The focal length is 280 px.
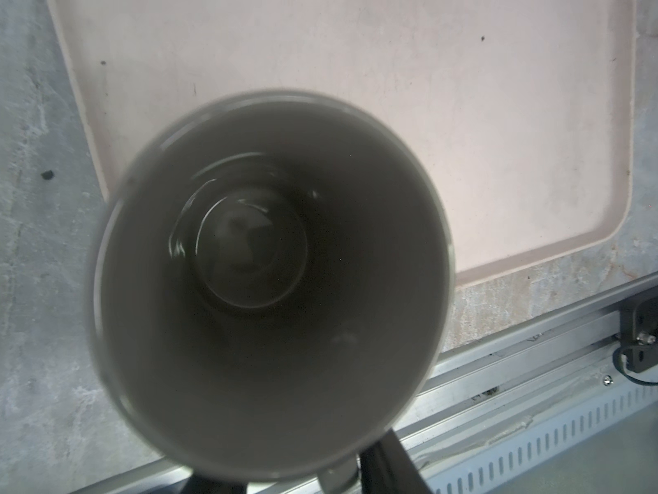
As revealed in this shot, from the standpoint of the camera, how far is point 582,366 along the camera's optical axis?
28.7 centimetres

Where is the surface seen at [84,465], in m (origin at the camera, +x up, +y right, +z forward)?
(-0.120, -0.144, 0.146)

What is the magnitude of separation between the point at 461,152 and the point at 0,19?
0.878ft

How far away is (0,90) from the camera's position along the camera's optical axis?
118 millimetres

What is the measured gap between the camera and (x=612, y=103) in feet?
0.837

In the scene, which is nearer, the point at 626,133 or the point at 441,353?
the point at 441,353

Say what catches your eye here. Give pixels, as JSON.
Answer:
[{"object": "grey mug", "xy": [267, 278]}]

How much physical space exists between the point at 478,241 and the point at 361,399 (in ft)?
0.602

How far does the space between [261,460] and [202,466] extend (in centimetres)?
1.4

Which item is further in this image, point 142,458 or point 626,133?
point 626,133

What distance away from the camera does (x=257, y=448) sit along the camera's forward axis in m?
0.068

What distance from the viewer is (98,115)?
0.130m

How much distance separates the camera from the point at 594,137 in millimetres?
254

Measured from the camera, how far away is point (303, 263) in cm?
16.7

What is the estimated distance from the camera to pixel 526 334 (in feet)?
0.854

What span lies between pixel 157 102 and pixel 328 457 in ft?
0.550

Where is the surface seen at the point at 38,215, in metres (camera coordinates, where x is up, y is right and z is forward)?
(0.015, -0.150, 0.127)

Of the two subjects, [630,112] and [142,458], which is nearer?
[142,458]
